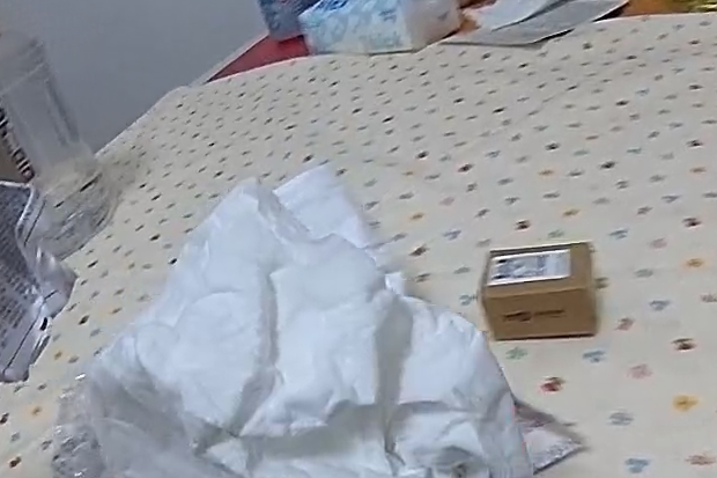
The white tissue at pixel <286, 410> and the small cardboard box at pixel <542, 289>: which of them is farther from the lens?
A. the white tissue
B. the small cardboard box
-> B.
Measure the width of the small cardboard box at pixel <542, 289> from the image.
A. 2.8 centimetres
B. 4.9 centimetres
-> B.
